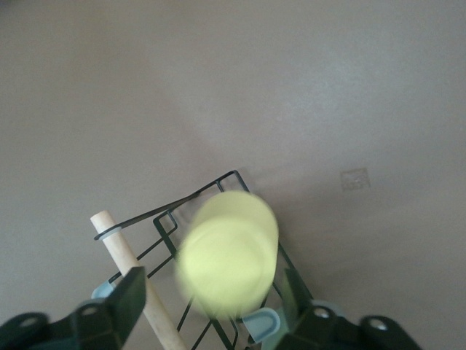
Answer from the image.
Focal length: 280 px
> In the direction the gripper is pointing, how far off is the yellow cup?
22 mm
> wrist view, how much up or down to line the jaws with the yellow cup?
Up: 7 mm
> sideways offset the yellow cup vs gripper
Right: 6 mm
